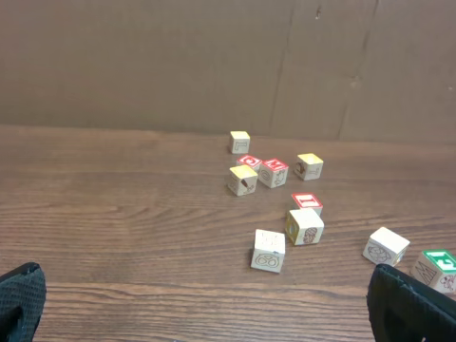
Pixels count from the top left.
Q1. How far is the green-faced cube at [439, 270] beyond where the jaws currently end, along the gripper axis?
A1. About 0.153 m along the axis.

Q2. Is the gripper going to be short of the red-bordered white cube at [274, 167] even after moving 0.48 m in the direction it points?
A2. nope

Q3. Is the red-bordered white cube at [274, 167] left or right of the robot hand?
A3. For the red-bordered white cube at [274, 167], it's right.

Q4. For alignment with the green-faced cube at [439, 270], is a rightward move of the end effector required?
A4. yep

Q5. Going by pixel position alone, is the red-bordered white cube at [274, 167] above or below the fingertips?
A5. In the photo, the red-bordered white cube at [274, 167] is above the fingertips.

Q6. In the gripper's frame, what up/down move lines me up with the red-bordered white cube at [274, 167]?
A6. Go 0.119 m down.

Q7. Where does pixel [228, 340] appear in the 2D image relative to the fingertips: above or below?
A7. In the 2D image, pixel [228, 340] is below the fingertips.

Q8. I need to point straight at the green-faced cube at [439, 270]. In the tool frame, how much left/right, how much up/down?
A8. Move the gripper 0.230 m right and 0.143 m down.

